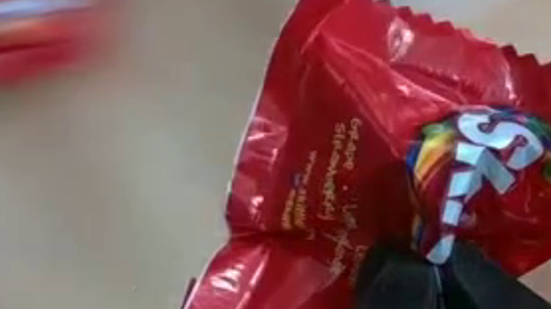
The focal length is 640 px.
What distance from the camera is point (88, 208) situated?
0.856 ft

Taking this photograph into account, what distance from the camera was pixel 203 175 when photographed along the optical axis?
0.851 ft

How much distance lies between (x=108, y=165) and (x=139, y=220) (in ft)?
0.087

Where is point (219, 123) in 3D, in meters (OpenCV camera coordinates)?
(-0.021, -0.012, 0.265)

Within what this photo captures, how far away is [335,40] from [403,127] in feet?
0.072

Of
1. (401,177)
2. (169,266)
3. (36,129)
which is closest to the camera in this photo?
(401,177)

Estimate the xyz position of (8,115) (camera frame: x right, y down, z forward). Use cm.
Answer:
(-10.3, -1.5, 27.7)

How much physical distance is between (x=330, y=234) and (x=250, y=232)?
1.5 cm

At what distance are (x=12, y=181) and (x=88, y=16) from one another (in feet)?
0.242

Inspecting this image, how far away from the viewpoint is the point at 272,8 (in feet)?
0.913

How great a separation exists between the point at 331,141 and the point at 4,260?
0.188 m

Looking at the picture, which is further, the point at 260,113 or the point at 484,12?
the point at 484,12

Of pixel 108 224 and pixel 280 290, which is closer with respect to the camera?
pixel 280 290

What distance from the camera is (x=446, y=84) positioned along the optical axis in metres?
0.115

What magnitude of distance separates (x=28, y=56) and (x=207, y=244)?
99mm

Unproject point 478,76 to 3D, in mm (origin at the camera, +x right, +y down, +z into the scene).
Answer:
(38, -15, 117)

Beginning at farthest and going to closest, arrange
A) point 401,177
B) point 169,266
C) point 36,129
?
point 36,129 → point 169,266 → point 401,177

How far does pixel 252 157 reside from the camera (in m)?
0.119

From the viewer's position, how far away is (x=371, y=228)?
10.8 cm

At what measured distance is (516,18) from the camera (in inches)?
10.34

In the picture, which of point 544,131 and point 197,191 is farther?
point 197,191

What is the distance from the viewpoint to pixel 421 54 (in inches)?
4.66

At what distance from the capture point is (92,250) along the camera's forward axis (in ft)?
0.839
